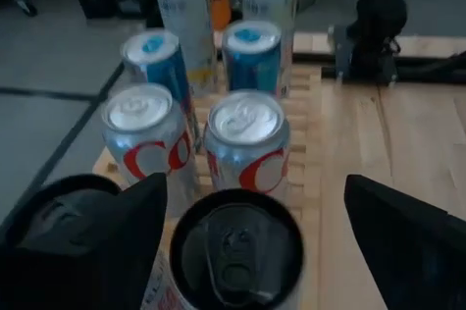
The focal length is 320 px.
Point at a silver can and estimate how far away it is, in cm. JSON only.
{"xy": [247, 128], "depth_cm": 21.7}
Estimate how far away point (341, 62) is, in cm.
70.7
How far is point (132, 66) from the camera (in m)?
0.27
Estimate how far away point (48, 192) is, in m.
0.15
